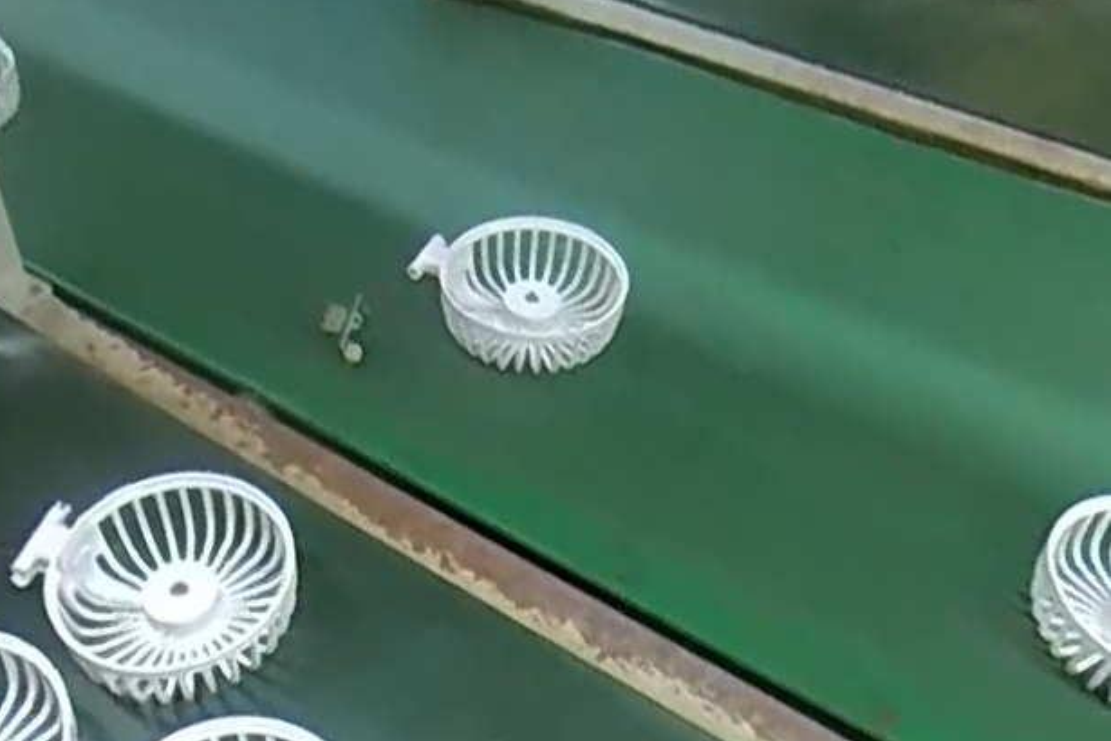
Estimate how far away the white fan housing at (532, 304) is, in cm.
55.6
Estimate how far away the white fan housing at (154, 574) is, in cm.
43.0
